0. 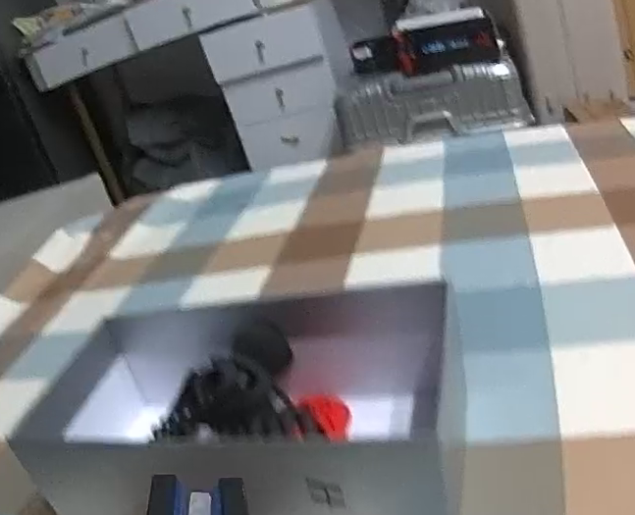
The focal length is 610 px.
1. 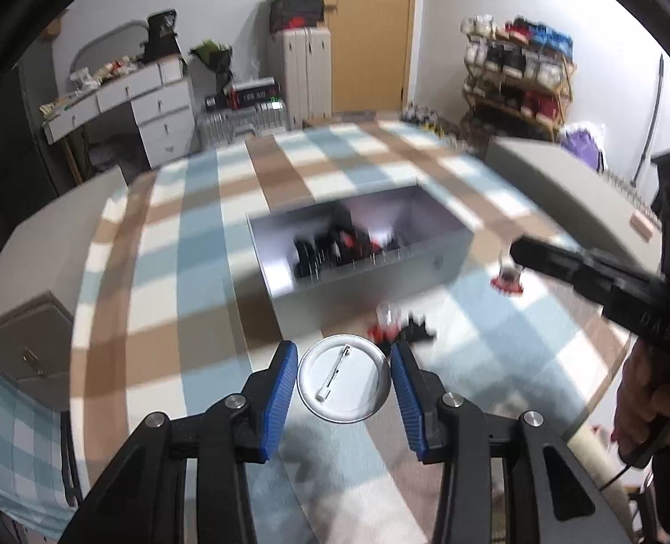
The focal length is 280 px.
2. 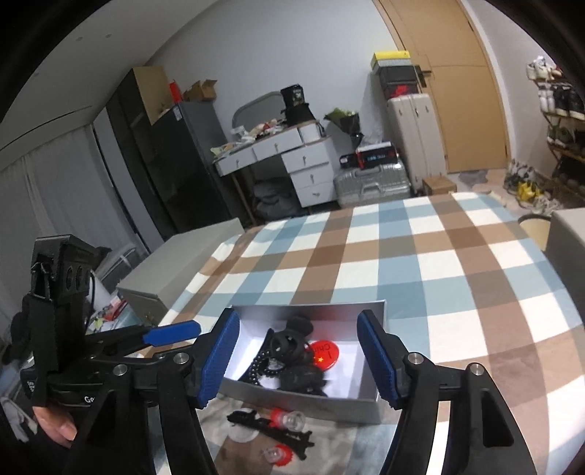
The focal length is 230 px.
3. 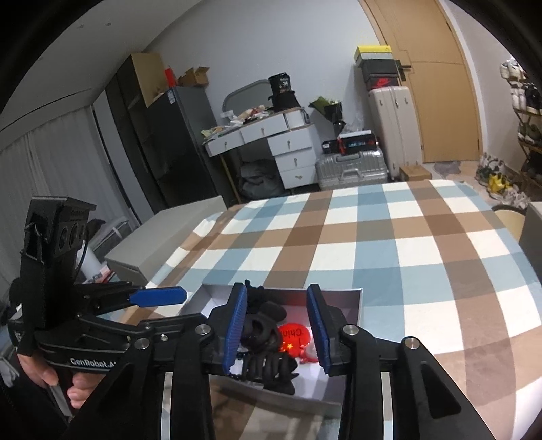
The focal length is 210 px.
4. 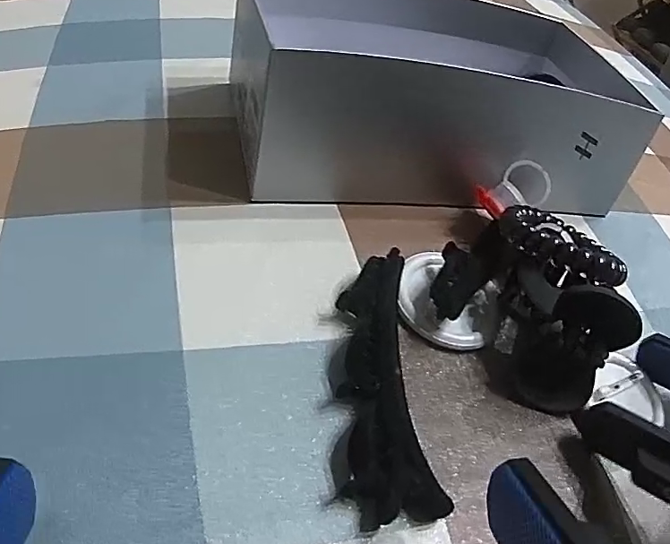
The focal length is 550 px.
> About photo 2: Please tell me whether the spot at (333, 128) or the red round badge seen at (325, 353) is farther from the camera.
The spot at (333, 128).
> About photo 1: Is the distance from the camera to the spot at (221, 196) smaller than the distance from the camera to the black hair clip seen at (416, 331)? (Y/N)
N.
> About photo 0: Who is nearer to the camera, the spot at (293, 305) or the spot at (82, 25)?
The spot at (293, 305).
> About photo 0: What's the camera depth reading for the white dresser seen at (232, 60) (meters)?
1.71 metres.
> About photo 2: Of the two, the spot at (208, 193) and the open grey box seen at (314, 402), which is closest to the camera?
The open grey box seen at (314, 402).
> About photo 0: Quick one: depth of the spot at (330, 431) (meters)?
0.27 metres.
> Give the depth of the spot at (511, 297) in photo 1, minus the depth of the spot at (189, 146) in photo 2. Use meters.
-1.44 metres.
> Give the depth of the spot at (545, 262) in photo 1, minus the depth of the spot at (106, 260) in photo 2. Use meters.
-1.29 metres.
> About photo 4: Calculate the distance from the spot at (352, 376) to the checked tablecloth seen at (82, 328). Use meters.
0.08 metres.
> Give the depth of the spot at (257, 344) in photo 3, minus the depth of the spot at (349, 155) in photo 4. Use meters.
-0.03 metres.
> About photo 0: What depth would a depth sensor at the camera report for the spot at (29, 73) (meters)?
1.88 metres.
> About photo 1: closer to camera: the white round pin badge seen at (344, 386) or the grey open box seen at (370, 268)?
The white round pin badge.
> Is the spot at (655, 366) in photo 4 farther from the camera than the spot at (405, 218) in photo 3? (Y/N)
N.
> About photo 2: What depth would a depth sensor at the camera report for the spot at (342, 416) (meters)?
0.15 metres.
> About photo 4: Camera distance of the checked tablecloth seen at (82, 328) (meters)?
0.15 metres.
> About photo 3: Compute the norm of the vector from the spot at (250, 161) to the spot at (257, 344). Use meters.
2.15 metres.
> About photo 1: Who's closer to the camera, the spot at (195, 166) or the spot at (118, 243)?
The spot at (118, 243).
